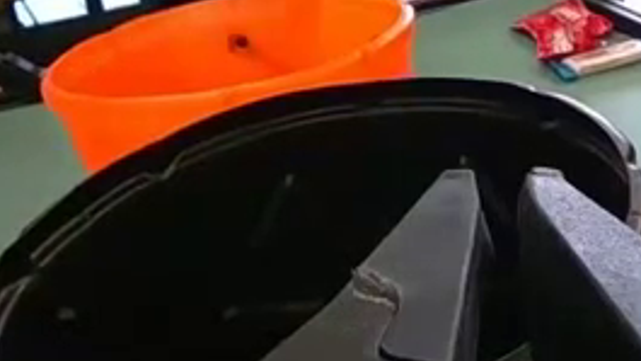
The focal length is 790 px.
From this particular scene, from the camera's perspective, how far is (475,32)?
2.430 ft

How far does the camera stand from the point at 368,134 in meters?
0.264

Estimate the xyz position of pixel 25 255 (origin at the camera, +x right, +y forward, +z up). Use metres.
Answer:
(-0.080, 0.235, -0.019)

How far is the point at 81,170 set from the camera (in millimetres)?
633

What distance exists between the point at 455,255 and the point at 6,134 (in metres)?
0.721

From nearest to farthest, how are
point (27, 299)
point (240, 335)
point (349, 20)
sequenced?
point (27, 299) < point (240, 335) < point (349, 20)

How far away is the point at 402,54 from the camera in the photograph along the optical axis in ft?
1.193

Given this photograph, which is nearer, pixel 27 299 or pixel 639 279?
pixel 639 279

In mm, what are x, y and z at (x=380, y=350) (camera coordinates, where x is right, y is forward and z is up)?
(5, 63, -13)

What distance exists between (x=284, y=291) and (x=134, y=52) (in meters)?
0.224

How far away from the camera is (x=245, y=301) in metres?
0.275

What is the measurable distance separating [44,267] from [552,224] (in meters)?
0.183

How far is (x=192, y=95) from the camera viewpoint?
0.323m

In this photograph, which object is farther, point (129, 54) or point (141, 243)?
point (129, 54)

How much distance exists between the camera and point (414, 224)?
0.087m

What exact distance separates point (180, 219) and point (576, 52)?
0.462 m

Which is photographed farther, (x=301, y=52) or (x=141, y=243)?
(x=301, y=52)

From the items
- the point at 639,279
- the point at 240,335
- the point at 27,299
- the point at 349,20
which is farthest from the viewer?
the point at 349,20

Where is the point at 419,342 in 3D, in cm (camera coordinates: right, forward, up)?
(0.8, 6.3, -1.3)

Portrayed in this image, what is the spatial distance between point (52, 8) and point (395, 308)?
190.5 centimetres

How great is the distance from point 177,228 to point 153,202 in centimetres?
1.2

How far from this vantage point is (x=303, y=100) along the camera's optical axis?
266mm

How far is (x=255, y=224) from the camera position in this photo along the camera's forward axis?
0.272 meters
